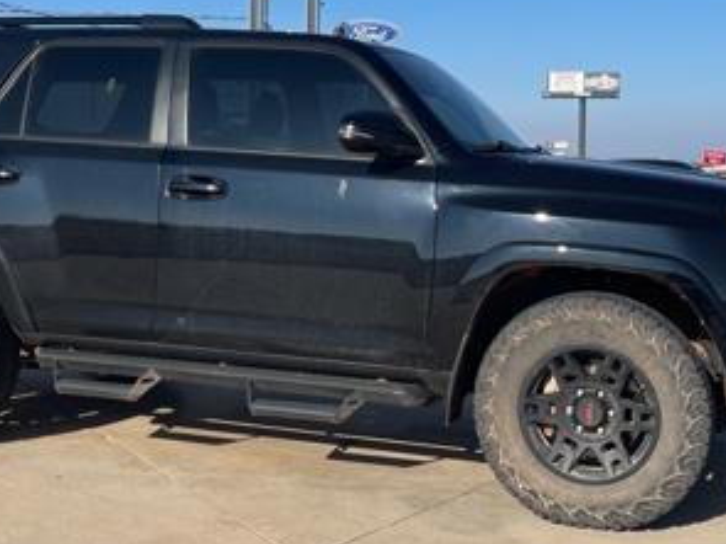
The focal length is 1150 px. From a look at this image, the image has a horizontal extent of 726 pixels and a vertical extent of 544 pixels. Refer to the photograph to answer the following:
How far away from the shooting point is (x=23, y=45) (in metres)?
5.46

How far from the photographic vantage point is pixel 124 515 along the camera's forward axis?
181 inches

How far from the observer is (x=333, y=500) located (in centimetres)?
490

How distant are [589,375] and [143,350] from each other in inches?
76.3

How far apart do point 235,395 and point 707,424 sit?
10.5ft

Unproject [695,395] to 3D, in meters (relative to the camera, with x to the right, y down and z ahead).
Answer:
(1.25, 0.46, 4.45)

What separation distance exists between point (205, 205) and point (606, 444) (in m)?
1.91

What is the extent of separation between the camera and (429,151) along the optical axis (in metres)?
4.76

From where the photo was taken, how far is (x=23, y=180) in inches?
205

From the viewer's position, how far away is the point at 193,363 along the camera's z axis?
506 cm

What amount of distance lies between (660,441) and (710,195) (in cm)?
96

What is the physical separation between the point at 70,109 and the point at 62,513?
1860 mm

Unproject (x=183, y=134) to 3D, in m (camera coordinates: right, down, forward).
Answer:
(-0.81, -0.62, 5.11)

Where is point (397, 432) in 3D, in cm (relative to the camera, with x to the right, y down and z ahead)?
(18, 82, 610)

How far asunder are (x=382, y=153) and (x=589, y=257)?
92 centimetres

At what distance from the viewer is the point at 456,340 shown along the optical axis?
4678 millimetres

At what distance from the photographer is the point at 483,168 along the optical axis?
4689 mm

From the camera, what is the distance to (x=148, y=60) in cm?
526
